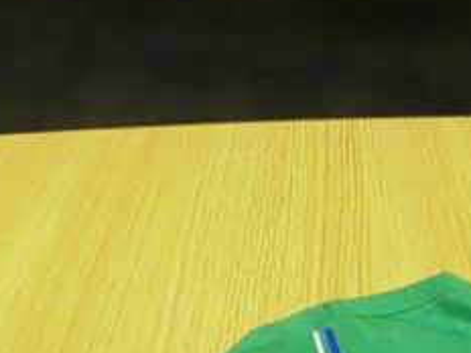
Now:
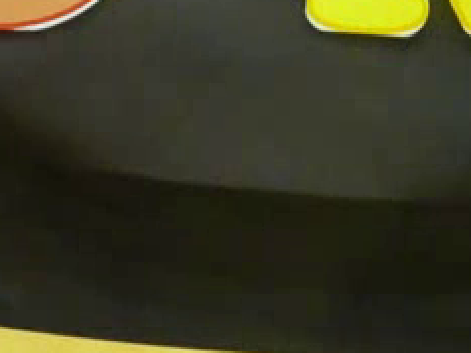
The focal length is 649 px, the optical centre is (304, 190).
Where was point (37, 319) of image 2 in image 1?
[16, 125]
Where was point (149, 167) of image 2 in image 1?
out of view
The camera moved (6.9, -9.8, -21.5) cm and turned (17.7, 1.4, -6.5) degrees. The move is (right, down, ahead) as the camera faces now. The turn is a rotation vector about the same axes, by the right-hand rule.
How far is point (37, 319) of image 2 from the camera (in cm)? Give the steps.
Same point in image 1: (16, 125)
Lens distortion: too large to triangulate
Depth: about 62.5 cm
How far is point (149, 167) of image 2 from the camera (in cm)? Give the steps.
Same point in image 1: out of view, so can't triangulate
Depth: about 55.2 cm
